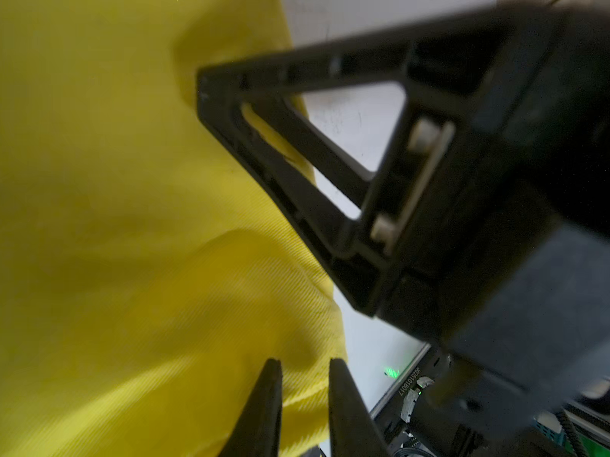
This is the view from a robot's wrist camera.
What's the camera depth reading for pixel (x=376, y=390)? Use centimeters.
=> 28.7 centimetres
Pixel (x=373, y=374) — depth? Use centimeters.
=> 27.8 centimetres
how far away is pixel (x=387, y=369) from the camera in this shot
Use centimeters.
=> 29.3 centimetres
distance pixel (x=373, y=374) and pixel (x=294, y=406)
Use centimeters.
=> 19.6 centimetres
